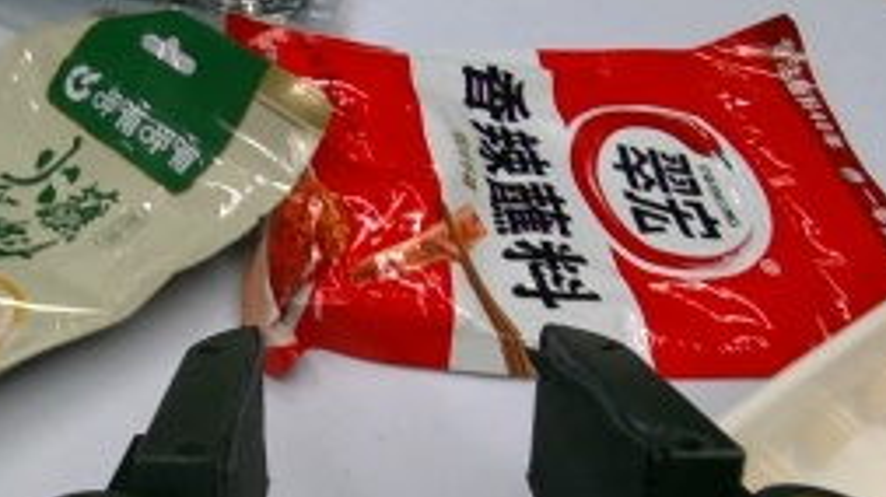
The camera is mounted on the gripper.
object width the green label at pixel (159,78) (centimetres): 4.8
